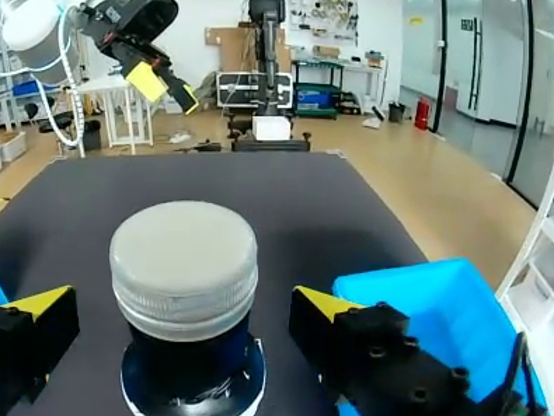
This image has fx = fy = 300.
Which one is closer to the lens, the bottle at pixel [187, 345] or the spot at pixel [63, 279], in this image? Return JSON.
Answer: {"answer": "bottle at pixel [187, 345]"}
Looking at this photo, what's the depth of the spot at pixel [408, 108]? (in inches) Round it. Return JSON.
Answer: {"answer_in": 177}
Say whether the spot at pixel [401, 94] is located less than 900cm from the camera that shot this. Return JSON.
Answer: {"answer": true}
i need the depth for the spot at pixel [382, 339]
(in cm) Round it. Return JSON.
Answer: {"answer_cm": 7}
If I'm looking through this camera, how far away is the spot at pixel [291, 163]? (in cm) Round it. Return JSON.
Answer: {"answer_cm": 62}
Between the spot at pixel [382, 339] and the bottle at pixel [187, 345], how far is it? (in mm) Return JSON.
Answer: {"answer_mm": 53}
